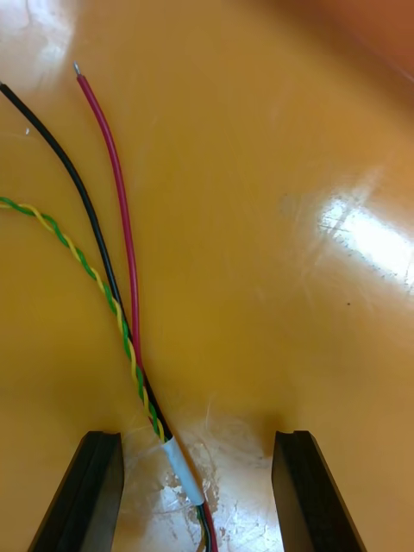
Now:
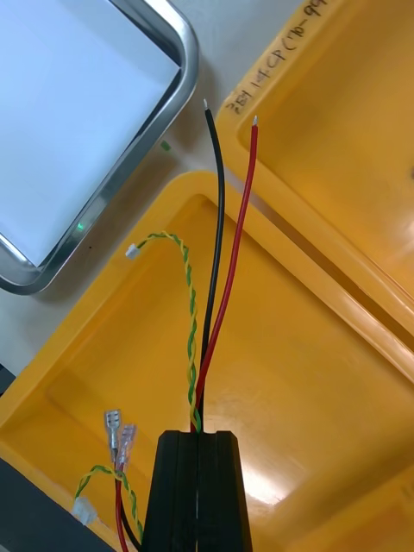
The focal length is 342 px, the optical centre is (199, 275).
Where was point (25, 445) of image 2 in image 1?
out of view
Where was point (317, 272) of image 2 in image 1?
out of view
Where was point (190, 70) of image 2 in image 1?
out of view
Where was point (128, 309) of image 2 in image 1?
out of view
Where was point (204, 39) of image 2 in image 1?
out of view
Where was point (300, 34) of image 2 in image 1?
out of view
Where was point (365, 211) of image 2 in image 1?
out of view
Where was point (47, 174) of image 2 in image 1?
out of view
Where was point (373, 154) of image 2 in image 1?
out of view
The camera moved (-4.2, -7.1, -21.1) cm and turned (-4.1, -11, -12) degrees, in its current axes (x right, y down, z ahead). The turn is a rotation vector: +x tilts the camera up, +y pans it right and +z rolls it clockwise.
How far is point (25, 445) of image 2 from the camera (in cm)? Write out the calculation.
Match in image 1: out of view, so can't triangulate
Estimated depth ≈ 30.8 cm
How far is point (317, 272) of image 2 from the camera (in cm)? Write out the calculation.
Match in image 1: out of view, so can't triangulate
Estimated depth ≈ 21.7 cm
